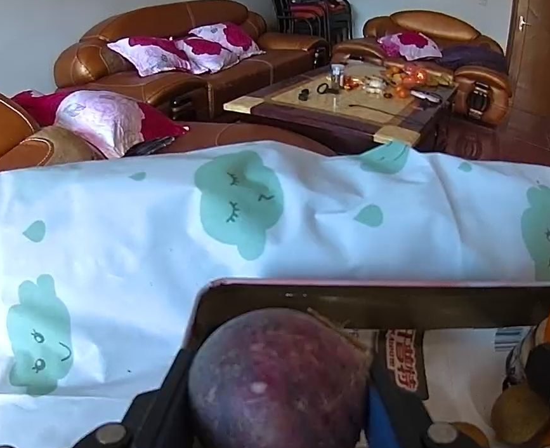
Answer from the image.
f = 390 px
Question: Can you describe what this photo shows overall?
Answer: A gripper is at the bottom of the view, at a round purple object over an open box on a pale covering with green cartoon shapes. Behind it is a living room with brown sofas, pink and white cushions and a low wooden table. Various small items are scattered on the table.

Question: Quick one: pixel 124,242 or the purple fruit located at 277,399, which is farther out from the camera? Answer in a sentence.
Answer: Pixel 124,242, it's more distant.

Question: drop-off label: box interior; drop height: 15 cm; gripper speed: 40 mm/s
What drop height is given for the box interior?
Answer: The drop height given is 15 cm.

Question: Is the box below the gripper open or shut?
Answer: The box is open.

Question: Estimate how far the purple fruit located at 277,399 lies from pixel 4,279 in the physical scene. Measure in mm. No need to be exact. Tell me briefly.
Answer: Roughly 175 mm.

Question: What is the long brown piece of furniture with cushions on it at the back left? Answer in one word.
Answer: Sofa

